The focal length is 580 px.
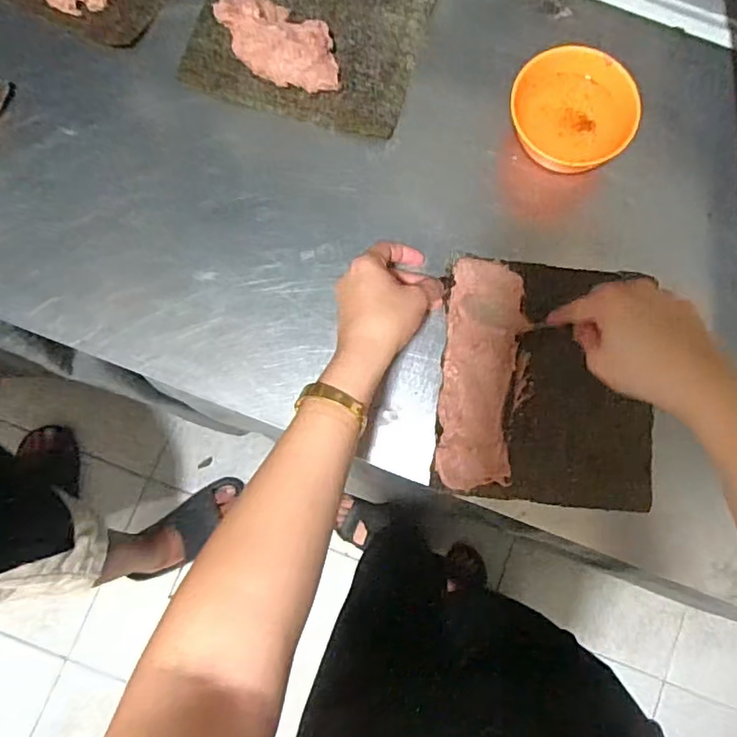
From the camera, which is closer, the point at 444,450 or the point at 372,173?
the point at 444,450

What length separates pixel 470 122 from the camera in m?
0.53

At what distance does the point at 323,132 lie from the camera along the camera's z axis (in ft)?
1.77

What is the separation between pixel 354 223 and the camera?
52.0 cm

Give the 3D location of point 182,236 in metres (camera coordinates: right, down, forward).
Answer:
(-0.160, -0.114, 0.533)

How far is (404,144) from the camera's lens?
53.2cm

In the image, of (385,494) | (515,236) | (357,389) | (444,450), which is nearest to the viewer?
(357,389)

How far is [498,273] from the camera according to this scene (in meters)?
0.48

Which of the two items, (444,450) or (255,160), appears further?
(255,160)

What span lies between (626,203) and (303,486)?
0.39m

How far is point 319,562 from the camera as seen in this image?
1.103 ft

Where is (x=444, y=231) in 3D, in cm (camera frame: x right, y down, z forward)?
(6.9, -12.1, 51.6)

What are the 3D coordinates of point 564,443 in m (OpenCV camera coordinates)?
(0.165, 0.063, 0.467)

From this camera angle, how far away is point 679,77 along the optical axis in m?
0.53

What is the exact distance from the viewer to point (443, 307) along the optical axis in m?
0.49

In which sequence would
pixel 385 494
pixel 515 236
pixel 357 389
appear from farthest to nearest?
pixel 385 494
pixel 515 236
pixel 357 389

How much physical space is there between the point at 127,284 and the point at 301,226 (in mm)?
156

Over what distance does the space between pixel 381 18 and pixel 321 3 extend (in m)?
0.06

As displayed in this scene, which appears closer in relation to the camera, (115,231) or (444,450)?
(444,450)

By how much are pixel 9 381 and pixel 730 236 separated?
134.2 cm

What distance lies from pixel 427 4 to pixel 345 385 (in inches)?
15.50

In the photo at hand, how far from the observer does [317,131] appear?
540mm

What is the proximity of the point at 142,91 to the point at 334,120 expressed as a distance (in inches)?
6.90
